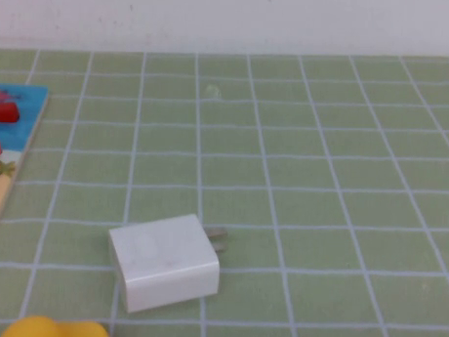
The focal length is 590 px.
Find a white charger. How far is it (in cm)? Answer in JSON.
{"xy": [166, 262], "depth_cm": 33.1}
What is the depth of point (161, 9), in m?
0.570
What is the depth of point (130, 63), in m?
0.573
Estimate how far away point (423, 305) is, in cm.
35.9
